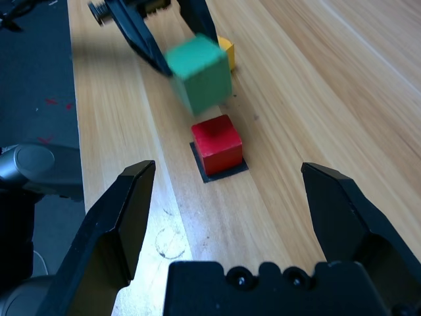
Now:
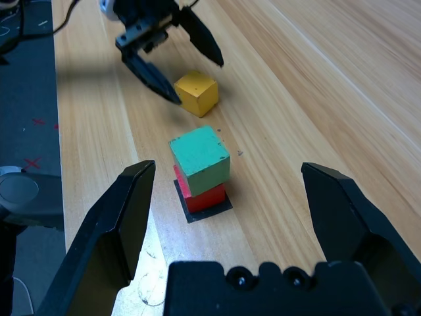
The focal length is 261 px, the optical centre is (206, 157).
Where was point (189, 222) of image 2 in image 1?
[205, 182]
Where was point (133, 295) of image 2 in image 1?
[151, 248]
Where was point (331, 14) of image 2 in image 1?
out of view
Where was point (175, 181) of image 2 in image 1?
[192, 143]
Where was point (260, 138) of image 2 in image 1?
[276, 103]
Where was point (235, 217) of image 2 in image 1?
[251, 178]
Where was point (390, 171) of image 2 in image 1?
[411, 135]
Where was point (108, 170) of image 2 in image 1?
[124, 133]
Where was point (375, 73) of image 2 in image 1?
[399, 38]
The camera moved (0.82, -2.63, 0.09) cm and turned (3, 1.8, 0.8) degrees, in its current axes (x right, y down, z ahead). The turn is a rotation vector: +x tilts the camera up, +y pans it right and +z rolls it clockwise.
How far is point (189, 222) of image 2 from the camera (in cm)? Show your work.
In image 1: (205, 182)
Lens distortion: small
Corrected for the turn = (205, 182) rotated by (-3, -1.8, -0.8) degrees = (197, 196)
Disparity in y = 196 - 222 = -26 px
Pixels from centre = 196 - 157 = 39 px
Depth = (focal length · move down - pixels from centre · move ahead) / disparity = (261 · (-2.63) - 39 · 0.09) / (-26) = (-686.43 - 3.51) / (-26) = -689.94 / (-26) = 26.5 cm
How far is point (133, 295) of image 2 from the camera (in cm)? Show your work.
In image 1: (151, 248)
Lens distortion: small
Corrected for the turn = (151, 248) rotated by (-3, -1.8, -0.8) degrees = (143, 265)
Disparity in y = 265 - 295 = -30 px
Pixels from centre = 265 - 157 = 108 px
Depth = (focal length · move down - pixels from centre · move ahead) / disparity = (261 · (-2.63) - 108 · 0.09) / (-30) = (-686.43 - 9.72) / (-30) = -696.15 / (-30) = 23.2 cm
